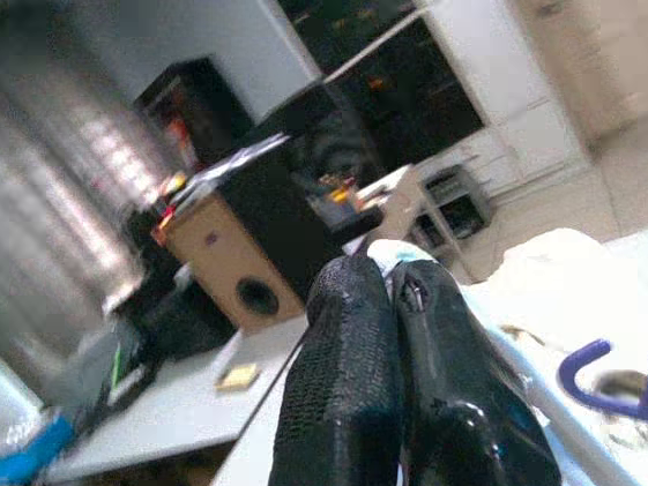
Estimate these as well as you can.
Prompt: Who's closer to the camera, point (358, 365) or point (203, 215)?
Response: point (358, 365)

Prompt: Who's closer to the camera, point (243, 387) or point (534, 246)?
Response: point (534, 246)

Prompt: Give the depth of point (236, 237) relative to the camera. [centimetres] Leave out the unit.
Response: 103.0

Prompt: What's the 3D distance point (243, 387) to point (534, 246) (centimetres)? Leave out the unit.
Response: 58.6

